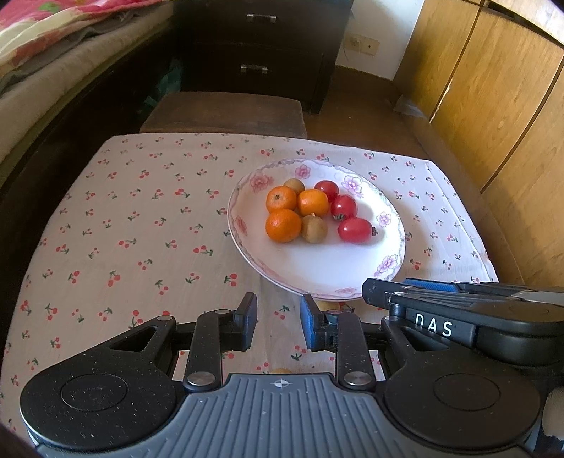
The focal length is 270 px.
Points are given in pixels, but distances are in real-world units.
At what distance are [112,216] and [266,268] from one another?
0.185 m

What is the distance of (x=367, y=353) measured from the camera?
7.1cm

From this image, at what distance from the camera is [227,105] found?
0.443 metres

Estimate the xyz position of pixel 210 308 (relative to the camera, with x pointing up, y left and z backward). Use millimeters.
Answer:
(-68, 62, -218)

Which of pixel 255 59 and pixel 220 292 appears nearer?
pixel 220 292

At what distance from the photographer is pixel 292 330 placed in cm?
21.9

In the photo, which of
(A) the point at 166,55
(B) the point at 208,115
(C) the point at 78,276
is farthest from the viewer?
(A) the point at 166,55

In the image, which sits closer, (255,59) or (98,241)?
(98,241)

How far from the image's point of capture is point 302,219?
11.02 inches

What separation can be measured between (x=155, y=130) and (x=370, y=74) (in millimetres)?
1199

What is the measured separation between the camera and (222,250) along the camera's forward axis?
0.257 m

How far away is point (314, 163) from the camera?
322 mm

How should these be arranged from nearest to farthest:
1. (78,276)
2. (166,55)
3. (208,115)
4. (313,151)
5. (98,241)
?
1. (78,276)
2. (98,241)
3. (313,151)
4. (208,115)
5. (166,55)

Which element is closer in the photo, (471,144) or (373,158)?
(373,158)

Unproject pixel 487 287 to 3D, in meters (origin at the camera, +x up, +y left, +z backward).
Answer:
(-0.037, -0.137, -0.135)

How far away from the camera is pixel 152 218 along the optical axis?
266 millimetres

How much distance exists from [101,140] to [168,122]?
0.148 meters

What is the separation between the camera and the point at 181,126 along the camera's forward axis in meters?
0.386

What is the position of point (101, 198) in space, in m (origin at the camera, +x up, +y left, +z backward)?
(0.040, 0.219, -0.268)

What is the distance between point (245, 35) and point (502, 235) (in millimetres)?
1012

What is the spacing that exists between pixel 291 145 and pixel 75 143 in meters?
0.347

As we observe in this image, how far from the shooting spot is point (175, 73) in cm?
72.0

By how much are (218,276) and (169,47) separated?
2.574ft
